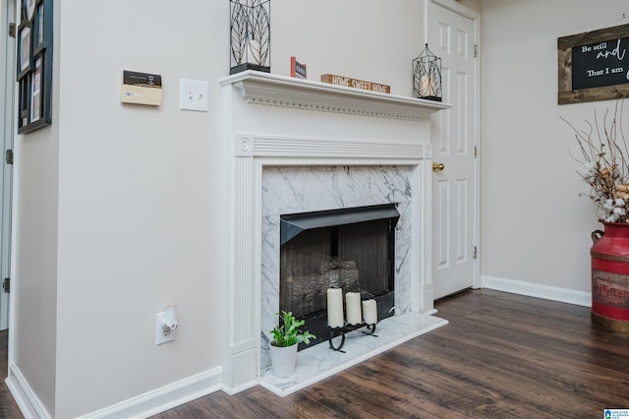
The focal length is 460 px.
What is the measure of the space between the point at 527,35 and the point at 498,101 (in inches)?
19.8

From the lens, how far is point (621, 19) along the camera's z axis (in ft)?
9.91

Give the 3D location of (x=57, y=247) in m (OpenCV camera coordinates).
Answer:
(-0.86, 0.13, 1.56)

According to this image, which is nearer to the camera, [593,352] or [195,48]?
[195,48]

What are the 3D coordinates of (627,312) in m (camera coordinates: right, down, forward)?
(1.81, 0.59, 2.68)

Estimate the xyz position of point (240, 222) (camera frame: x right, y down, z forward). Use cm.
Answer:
(-31, 6, 196)

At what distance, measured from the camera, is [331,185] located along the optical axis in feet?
7.99

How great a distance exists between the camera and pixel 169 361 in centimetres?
185

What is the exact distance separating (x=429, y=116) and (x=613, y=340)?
5.41 feet

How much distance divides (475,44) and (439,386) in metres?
2.72

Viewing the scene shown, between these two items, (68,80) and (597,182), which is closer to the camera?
(68,80)

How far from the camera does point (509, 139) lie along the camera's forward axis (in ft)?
11.7

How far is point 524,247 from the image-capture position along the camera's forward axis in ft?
11.6

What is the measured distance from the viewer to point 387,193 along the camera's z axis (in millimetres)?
2785

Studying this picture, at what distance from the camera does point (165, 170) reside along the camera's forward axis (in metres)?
1.80

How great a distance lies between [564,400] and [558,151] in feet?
6.64

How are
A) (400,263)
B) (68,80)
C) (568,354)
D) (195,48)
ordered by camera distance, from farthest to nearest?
(400,263) > (568,354) > (195,48) > (68,80)

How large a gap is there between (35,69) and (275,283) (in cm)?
131

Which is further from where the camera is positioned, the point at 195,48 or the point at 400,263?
the point at 400,263

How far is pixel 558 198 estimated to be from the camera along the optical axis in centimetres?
333

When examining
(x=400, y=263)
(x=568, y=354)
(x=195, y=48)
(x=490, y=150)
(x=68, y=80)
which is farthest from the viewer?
(x=490, y=150)

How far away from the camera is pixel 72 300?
159 cm

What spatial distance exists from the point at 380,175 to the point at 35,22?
181cm
